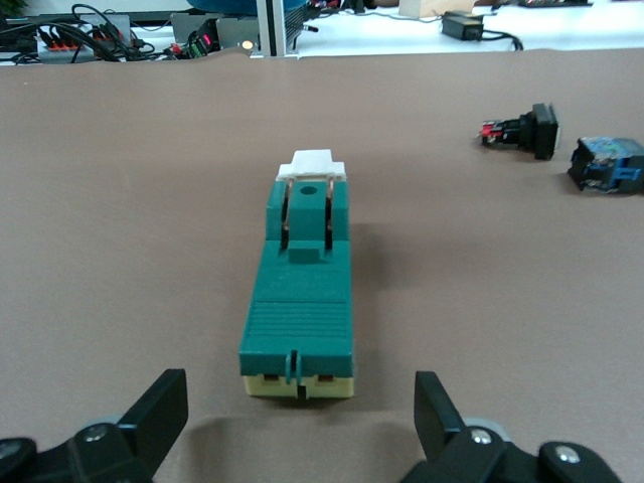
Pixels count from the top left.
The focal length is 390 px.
<question>Is pixel (438, 406) further back in the scene than the switch at (300, 293)?</question>
<answer>No.</answer>
<question>State how much farther from the camera pixel (446, 209) is than pixel (456, 322). Use mm. Number only.</question>
<answer>82</answer>
<question>How far apart are the switch at (300, 293) and pixel (267, 321) in real space, point to point, in mm? Number only.</question>
<answer>20</answer>
<question>From where the camera is, is pixel (267, 321) the more distant one compared to pixel (385, 326)?</question>
<answer>No.</answer>
<question>the depth at pixel (106, 303), in mm? Number only.</question>
<answer>207</answer>
<question>Looking at this photo, what's the depth of pixel (395, 302), in mm? Number only.</question>
<answer>204</answer>
<question>Determine the distance from pixel (446, 209) to pixel (438, 406). Use mm. Number only.</question>
<answer>177</answer>
